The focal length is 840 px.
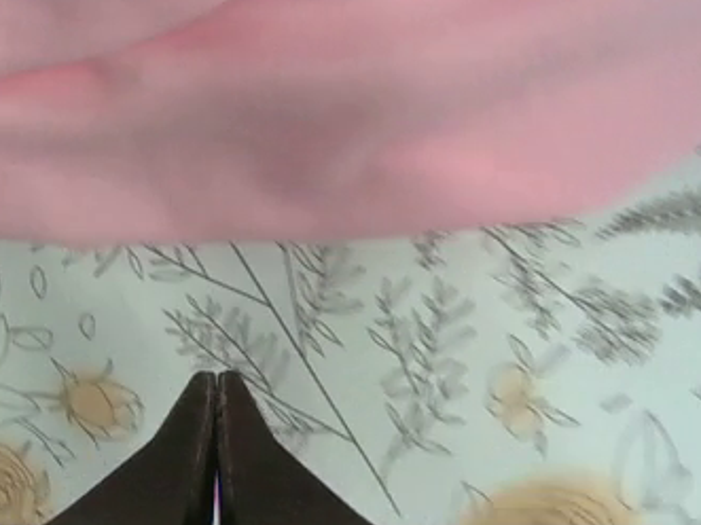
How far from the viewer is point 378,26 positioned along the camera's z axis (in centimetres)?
15.6

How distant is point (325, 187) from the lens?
0.17 m

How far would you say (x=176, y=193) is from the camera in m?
0.17

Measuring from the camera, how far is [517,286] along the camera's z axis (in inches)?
7.77

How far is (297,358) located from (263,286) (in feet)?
0.06

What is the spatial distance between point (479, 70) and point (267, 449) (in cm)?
9.6

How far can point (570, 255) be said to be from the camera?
0.644 ft

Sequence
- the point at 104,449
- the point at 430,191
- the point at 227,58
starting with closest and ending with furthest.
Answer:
the point at 227,58, the point at 430,191, the point at 104,449

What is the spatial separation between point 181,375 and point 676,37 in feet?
0.43

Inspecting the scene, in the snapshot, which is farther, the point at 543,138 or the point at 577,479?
the point at 577,479

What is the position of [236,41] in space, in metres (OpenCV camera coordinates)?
(-0.021, -0.040, 0.149)

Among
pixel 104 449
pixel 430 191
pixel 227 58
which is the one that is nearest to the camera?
pixel 227 58

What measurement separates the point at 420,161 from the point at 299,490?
96 millimetres

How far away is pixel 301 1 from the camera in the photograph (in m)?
0.15

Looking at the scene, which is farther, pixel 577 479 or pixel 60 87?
pixel 577 479

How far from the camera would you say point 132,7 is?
136mm

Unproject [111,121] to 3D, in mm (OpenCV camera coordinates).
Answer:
(-46, -27, 156)

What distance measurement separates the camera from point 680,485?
0.21 metres

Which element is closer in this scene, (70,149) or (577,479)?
(70,149)

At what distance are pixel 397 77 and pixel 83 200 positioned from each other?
0.07m

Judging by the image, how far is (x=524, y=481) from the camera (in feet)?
0.69

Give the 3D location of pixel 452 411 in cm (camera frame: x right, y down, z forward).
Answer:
(2.4, 3.6, 20.5)

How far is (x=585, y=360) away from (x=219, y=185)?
96mm
